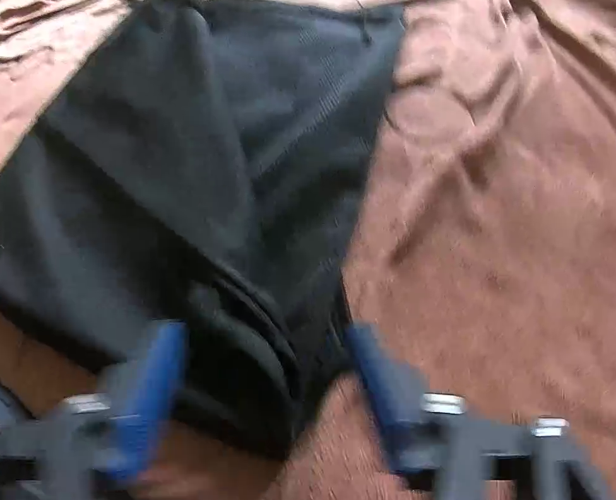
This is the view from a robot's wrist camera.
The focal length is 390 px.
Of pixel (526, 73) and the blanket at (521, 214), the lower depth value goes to the blanket at (521, 214).
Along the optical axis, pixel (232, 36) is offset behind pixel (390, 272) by 8.3 cm.
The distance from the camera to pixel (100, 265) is 19.1 cm.
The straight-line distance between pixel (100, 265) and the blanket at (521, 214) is 23.9 cm.
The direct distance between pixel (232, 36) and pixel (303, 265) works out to 20.7 cm.
